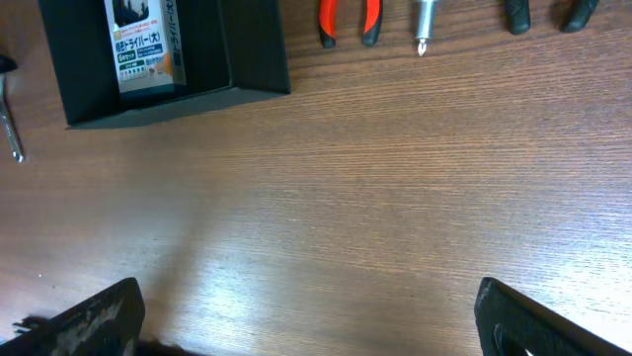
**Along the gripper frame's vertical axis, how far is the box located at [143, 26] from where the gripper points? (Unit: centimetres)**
up: 7.6

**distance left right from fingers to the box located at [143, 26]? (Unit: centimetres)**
left: 16.9

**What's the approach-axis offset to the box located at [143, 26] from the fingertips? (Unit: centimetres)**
27.4

